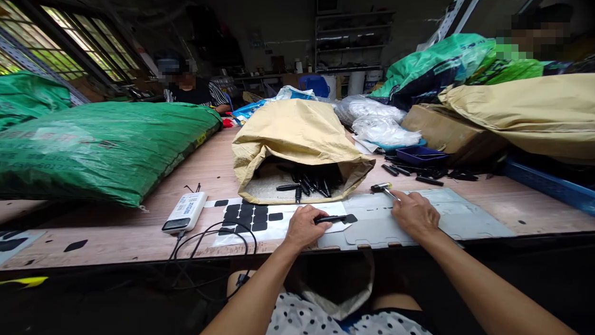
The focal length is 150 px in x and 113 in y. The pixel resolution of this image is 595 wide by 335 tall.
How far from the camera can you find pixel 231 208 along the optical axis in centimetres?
44.1

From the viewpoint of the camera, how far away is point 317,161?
414 millimetres

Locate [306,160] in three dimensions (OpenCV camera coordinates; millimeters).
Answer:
(26, -27, 424)

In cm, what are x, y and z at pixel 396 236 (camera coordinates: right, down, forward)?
(22.2, 20.5, 32.9)

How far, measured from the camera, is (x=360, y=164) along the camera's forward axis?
0.411 meters

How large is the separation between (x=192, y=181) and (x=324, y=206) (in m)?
0.501

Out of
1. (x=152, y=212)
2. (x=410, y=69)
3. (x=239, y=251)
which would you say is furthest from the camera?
(x=410, y=69)

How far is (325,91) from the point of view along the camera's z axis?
2338 millimetres

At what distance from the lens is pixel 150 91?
7.571 feet

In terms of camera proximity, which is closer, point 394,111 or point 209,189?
point 209,189

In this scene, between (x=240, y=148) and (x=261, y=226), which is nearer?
(x=261, y=226)

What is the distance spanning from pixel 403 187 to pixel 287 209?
0.370 m

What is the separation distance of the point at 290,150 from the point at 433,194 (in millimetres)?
461

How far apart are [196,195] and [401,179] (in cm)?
67.0

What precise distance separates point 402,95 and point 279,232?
949mm

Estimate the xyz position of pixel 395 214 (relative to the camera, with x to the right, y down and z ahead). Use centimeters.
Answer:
(23.4, 14.8, 35.2)

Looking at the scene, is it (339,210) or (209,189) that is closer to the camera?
(339,210)

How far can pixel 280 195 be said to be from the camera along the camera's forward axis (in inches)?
18.38

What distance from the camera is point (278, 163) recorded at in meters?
0.595

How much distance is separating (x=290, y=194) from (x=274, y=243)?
6.99 inches

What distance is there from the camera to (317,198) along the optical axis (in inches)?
17.64

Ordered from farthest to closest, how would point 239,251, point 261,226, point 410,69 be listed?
point 410,69
point 261,226
point 239,251

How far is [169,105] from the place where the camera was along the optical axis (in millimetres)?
638
